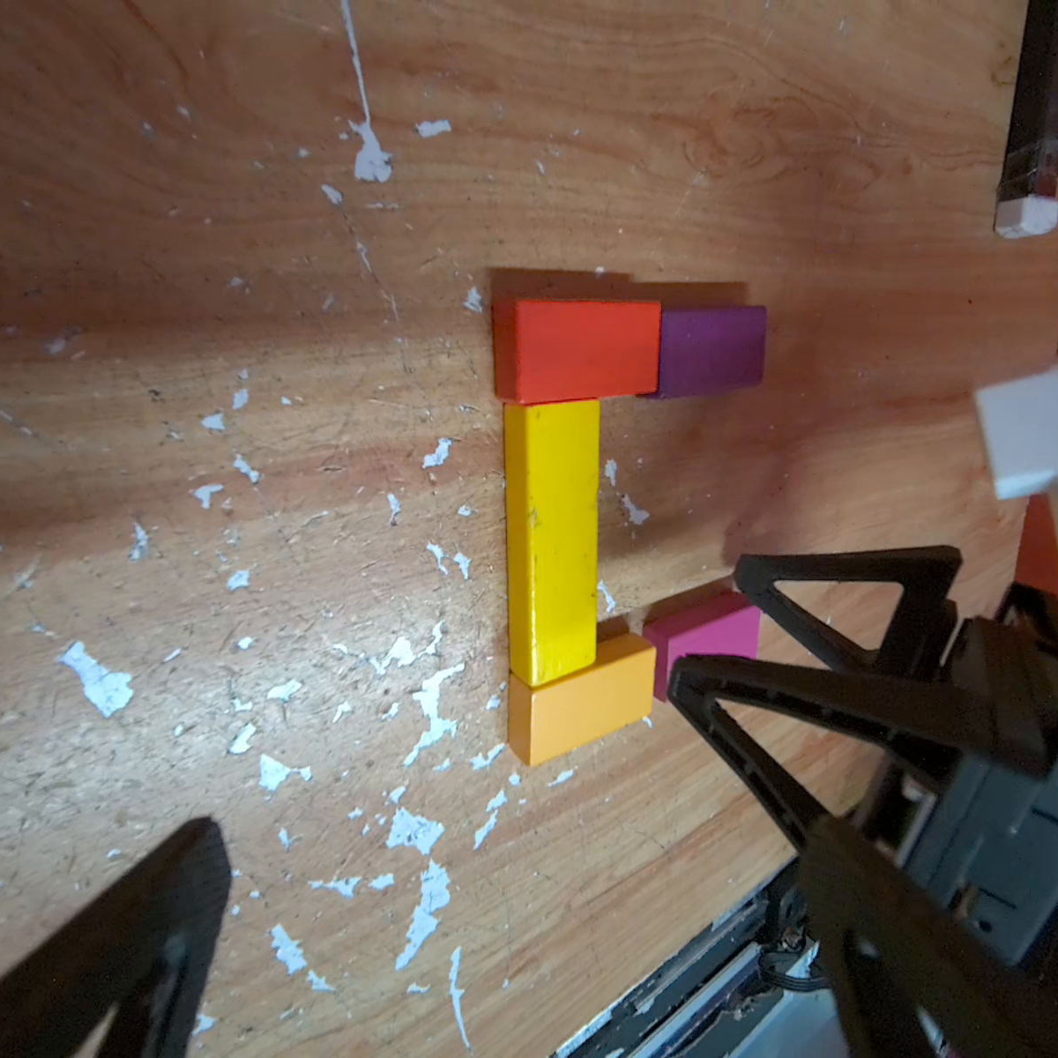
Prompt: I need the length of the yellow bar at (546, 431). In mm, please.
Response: 89

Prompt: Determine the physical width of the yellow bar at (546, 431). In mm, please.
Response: 31

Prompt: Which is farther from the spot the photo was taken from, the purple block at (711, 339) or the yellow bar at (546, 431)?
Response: purple block

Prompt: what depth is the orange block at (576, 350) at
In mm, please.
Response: 185

